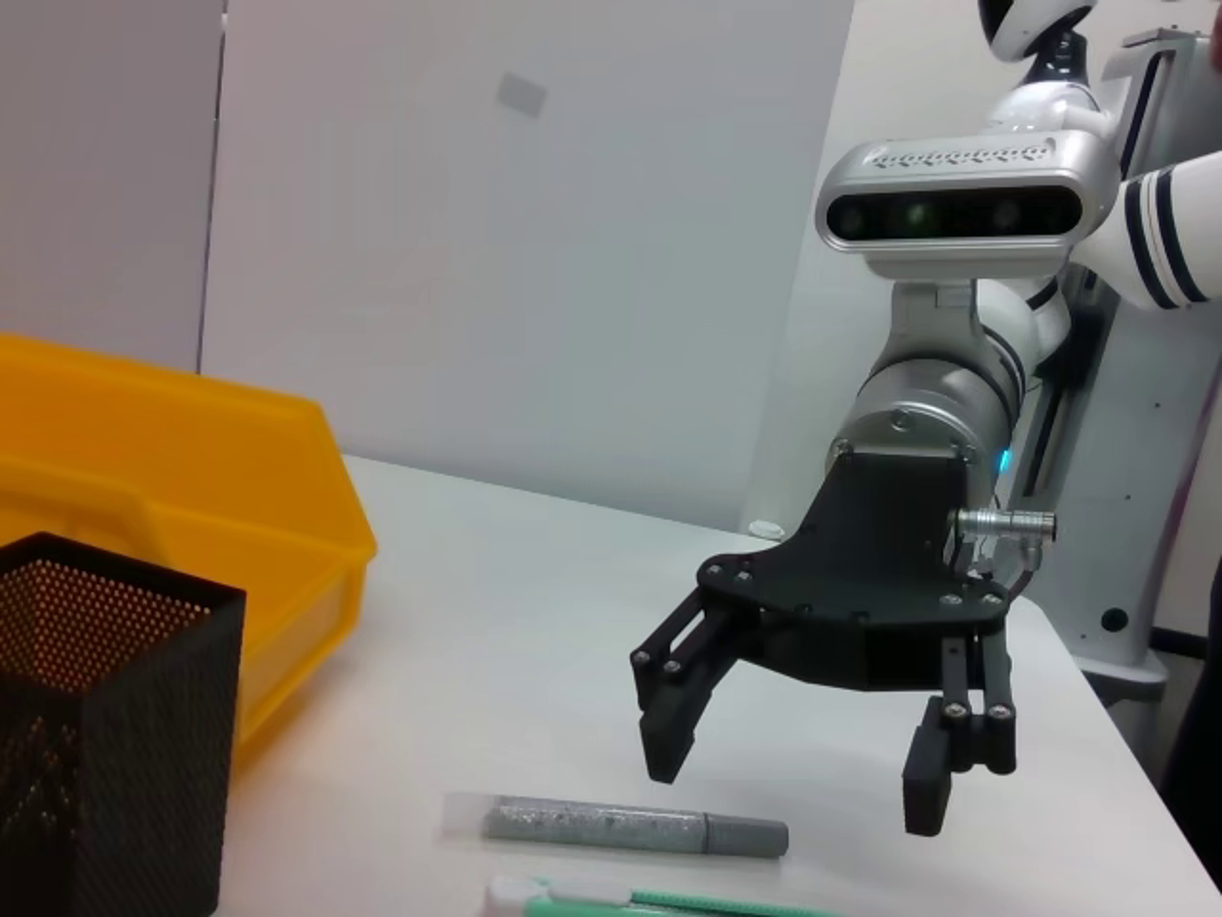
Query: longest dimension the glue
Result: From one end to the other, the glue is roughly 5.1 inches.
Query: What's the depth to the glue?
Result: The glue lies at roughly 17.0 inches from the camera.
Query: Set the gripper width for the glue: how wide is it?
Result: For the glue, the width is 0.6 inches.
